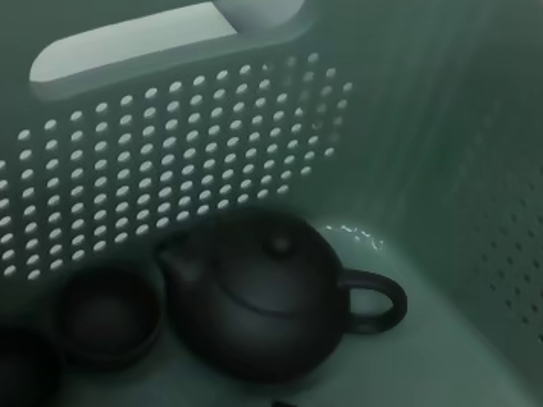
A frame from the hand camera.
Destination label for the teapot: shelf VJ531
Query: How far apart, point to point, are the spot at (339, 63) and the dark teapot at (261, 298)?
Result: Roughly 9.9 cm.
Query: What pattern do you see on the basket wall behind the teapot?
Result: The wall has rows of small holes through it.
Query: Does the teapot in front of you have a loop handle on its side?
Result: Yes, the teapot has a loop handle on its side.
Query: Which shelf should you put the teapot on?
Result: Shelf VJ531
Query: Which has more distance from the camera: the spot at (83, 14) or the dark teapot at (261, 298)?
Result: The dark teapot at (261, 298).
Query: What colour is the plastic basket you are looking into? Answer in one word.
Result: Green
